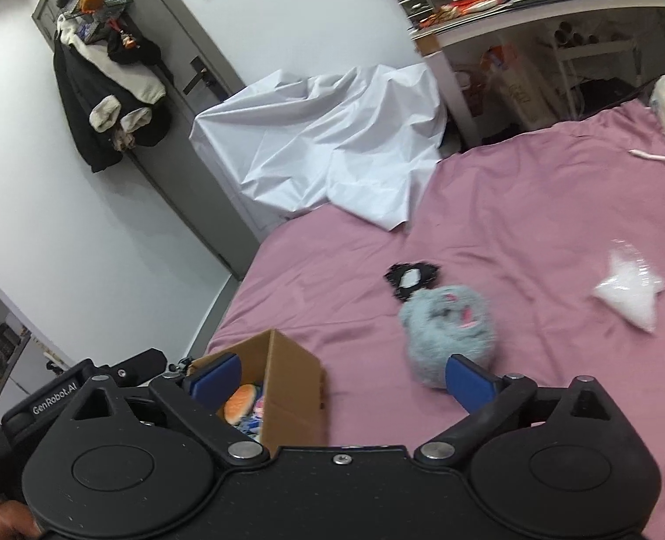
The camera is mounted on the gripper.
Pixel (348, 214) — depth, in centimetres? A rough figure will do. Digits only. 61
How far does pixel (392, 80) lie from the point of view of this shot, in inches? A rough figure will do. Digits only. 25
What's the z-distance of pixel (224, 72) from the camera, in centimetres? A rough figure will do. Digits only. 100
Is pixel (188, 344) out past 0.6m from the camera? yes
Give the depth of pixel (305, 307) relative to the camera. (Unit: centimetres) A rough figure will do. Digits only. 49
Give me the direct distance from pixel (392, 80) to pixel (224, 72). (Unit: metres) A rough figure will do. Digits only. 0.71
